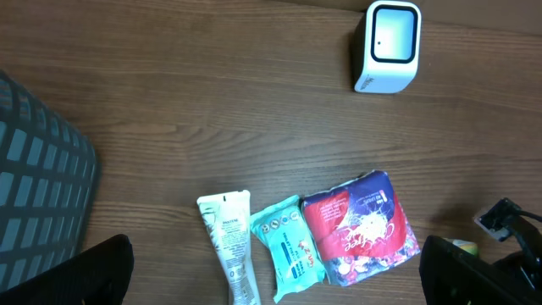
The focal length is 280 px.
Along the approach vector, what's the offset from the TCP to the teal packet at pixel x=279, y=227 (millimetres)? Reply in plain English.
Only counting the approach direction, the teal packet at pixel x=279, y=227 is forward of the fingertip plane by 229 millimetres.
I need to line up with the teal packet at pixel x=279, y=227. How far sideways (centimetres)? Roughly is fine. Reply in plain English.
The lateral shift required before the jaws line up with the teal packet at pixel x=279, y=227 is 1 centimetre right.
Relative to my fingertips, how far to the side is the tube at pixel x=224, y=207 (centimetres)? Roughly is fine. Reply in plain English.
The sideways correction needed to align the end effector with the tube at pixel x=224, y=207 is 6 centimetres left.
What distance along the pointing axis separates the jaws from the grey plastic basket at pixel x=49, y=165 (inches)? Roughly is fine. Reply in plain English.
The remaining forward travel before the fingers are even with the grey plastic basket at pixel x=49, y=165 is 7 inches.
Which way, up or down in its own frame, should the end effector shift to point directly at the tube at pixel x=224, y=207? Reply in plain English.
In the gripper frame, the vertical direction toward the tube at pixel x=224, y=207 is down.
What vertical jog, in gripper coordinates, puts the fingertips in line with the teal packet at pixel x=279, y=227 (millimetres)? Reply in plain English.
For the arm to point straight at the teal packet at pixel x=279, y=227, its up/down shift in the gripper frame is 189 millimetres down.
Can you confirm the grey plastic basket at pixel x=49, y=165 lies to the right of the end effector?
No.
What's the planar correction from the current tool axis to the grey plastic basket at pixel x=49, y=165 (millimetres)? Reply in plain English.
To center the grey plastic basket at pixel x=49, y=165 on the tool axis, the gripper moves 229 millimetres left and 62 millimetres down.
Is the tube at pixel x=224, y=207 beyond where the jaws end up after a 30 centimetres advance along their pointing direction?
No.
